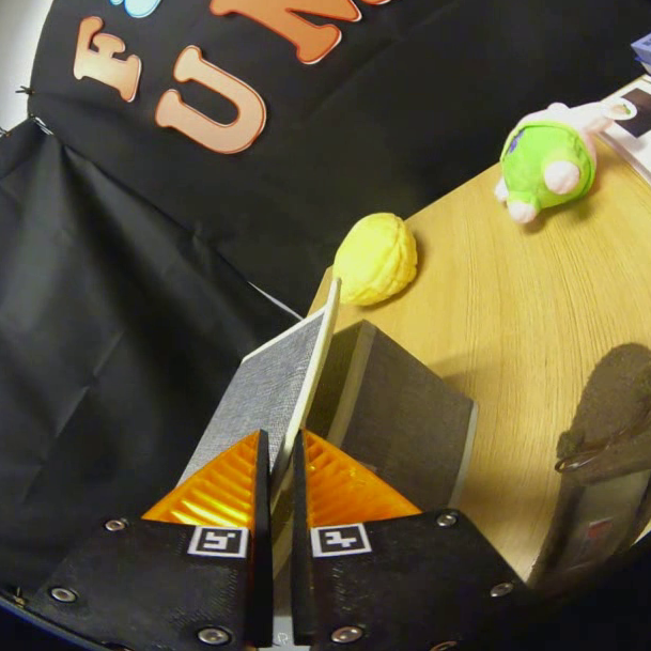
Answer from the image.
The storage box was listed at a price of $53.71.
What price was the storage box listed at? The storage box was listed at $53.71.
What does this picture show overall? A gripper with orange fingers is at the raised lid of a grey fabric box on a wooden table, with a yellow object and a plush toy nearby and a black cloth with large letters behind.
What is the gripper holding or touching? The lid of a grey fabric box
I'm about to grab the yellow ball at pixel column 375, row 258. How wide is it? 14.3 cm
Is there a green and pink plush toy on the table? Yes, there is
